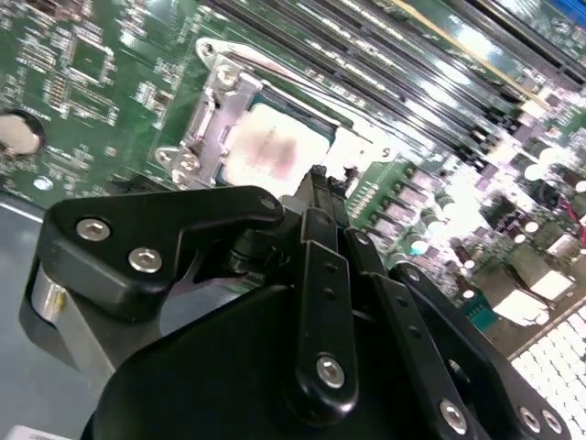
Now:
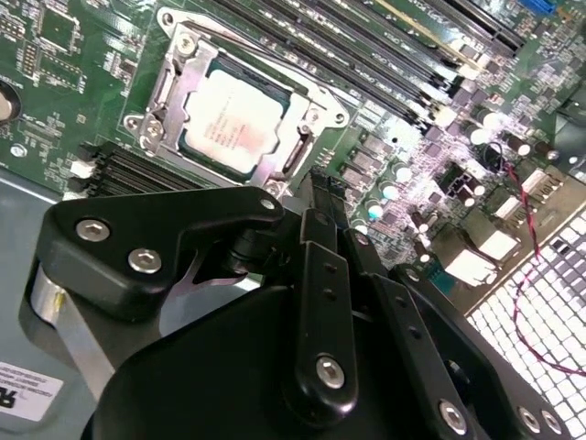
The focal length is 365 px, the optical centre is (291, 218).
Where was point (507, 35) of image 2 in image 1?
[574, 68]
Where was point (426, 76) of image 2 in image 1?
[481, 110]
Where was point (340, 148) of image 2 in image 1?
[385, 182]
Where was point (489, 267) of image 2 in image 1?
[540, 307]
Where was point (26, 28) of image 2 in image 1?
[55, 59]
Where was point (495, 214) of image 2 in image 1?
[547, 250]
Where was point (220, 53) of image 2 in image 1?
[263, 85]
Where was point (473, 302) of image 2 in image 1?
[521, 343]
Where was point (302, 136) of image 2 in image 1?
[347, 171]
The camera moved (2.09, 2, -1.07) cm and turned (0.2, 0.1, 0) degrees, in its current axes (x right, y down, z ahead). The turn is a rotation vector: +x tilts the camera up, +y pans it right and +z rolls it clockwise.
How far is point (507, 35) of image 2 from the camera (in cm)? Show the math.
In image 1: (574, 68)
Lens distortion: small
Corrected for the turn = (574, 68) rotated by (-0.2, -0.1, 0) degrees = (573, 70)
Disparity in x = 573 - 507 = 66 px
Pixels from centre = 573 - 291 = 282 px
Depth = (focal length · move right - pixels from centre · move ahead) / disparity = (365 · 2.09 - 282 · (-1.07)) / 66 = (762.85 - (-301.74)) / 66 = 1064.59 / 66 = 16.1 cm
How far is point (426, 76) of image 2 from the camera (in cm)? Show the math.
In image 1: (481, 110)
Lens distortion: small
Corrected for the turn = (481, 110) rotated by (-0.2, -0.1, 0) degrees = (480, 111)
Disparity in x = 480 - 426 = 54 px
Pixels from centre = 480 - 291 = 189 px
Depth = (focal length · move right - pixels from centre · move ahead) / disparity = (365 · 2.09 - 189 · (-1.07)) / 54 = (762.85 - (-202.23)) / 54 = 965.08 / 54 = 17.9 cm
